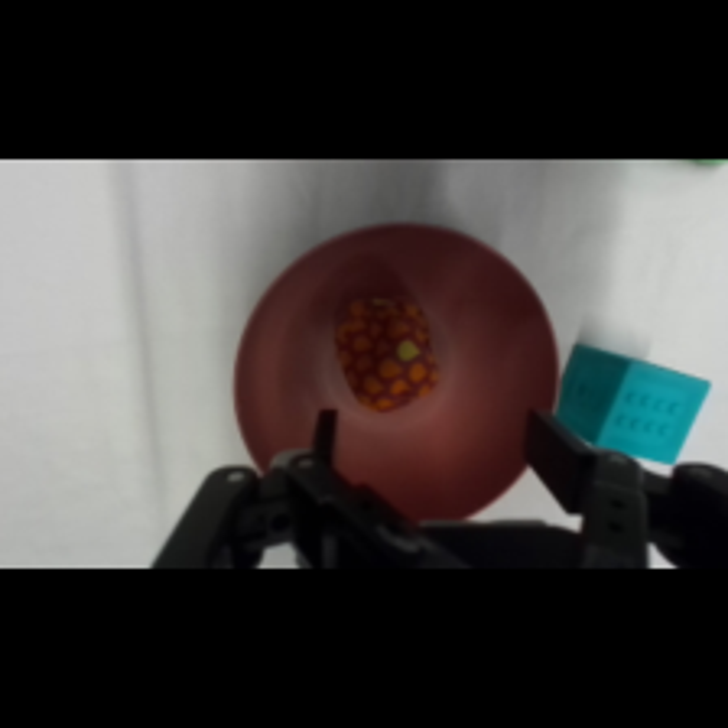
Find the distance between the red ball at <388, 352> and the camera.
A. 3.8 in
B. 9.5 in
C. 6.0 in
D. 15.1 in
B
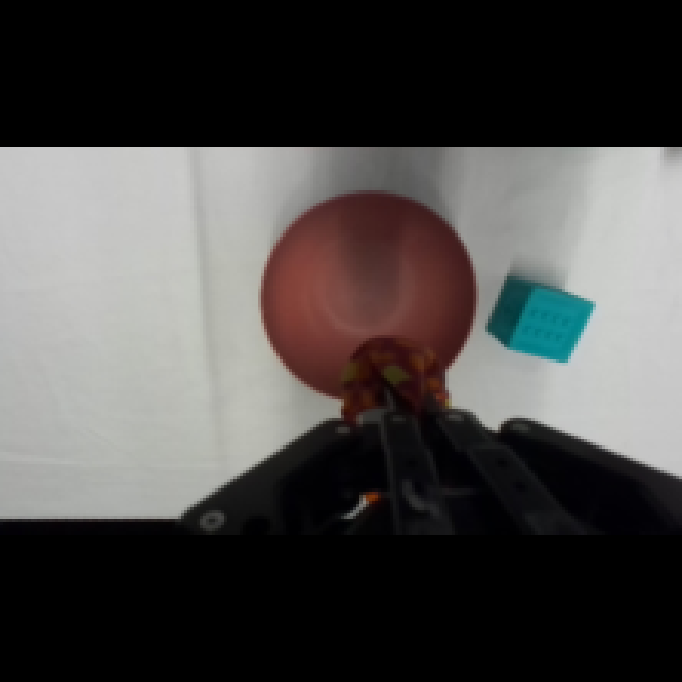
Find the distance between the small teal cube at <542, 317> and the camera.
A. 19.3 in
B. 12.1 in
B
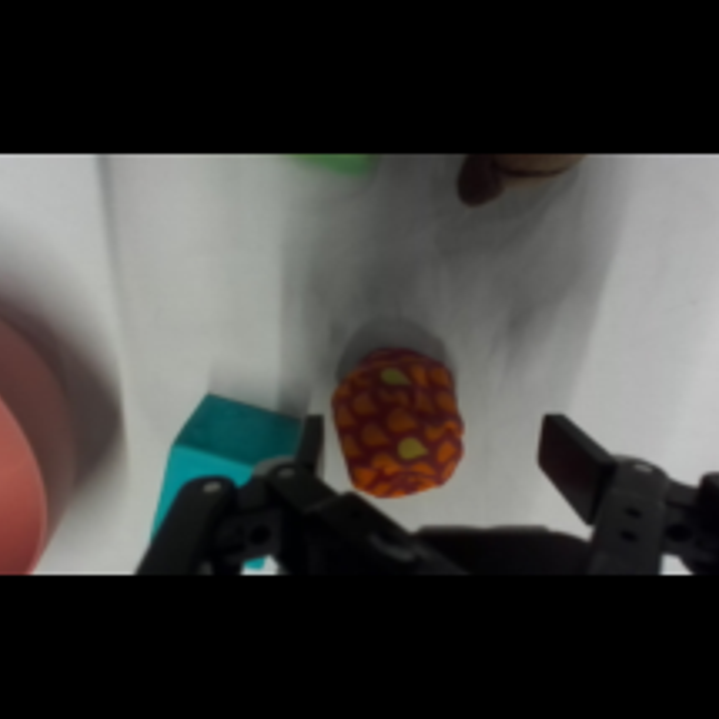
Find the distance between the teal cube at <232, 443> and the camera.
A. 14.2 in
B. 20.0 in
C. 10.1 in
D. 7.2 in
D
